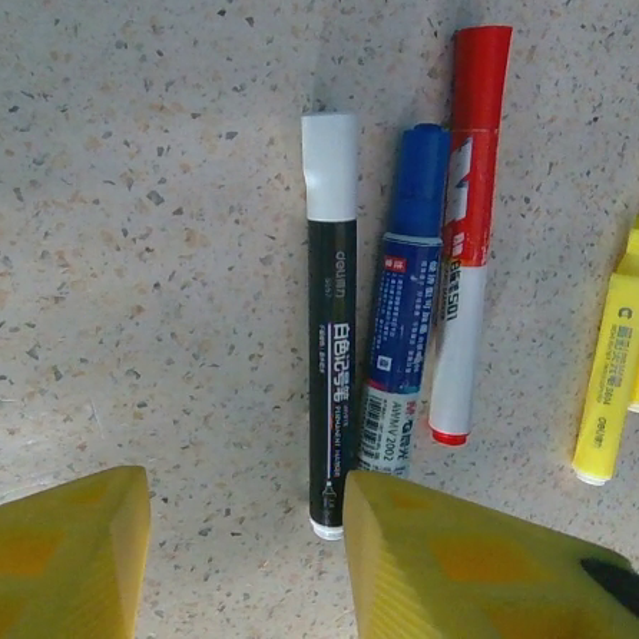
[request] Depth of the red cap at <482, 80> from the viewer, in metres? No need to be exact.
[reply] 0.17 m
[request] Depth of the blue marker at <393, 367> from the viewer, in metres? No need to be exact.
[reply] 0.18 m
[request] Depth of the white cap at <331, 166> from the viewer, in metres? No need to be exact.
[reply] 0.16 m
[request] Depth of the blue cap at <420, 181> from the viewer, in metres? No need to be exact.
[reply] 0.17 m
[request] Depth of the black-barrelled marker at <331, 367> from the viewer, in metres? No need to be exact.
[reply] 0.18 m
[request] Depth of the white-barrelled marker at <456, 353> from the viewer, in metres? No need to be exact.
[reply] 0.20 m
